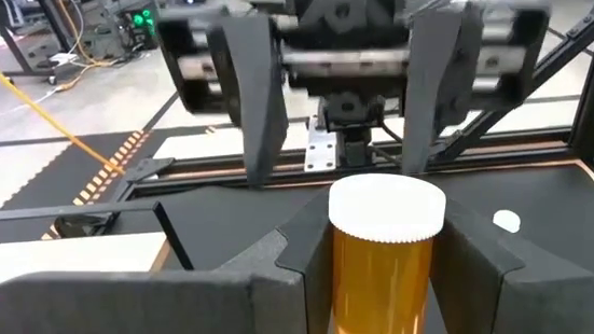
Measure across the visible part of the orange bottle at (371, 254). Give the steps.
True size ≈ 2.2 cm
Edge pixels: (333, 254), (431, 254)
Size in pixels = 431 − 333 = 98 px
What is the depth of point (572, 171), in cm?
52.4
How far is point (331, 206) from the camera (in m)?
0.083
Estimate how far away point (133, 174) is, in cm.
58.3
